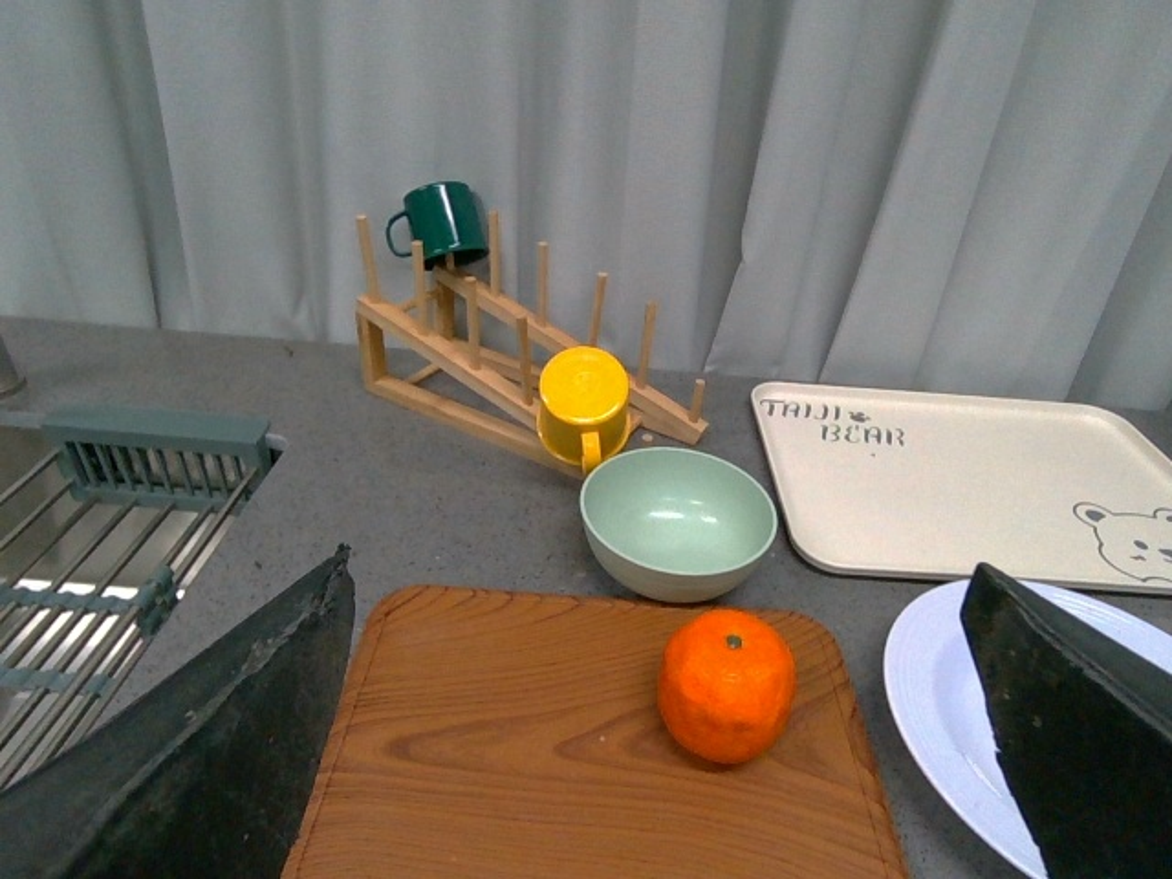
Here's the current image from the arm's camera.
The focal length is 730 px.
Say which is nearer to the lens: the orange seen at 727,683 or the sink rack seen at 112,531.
Should be the orange.
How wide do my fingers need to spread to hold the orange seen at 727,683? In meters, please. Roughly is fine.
It measures about 0.07 meters.
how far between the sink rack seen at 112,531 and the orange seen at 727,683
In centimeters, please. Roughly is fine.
My estimate is 56 centimeters.
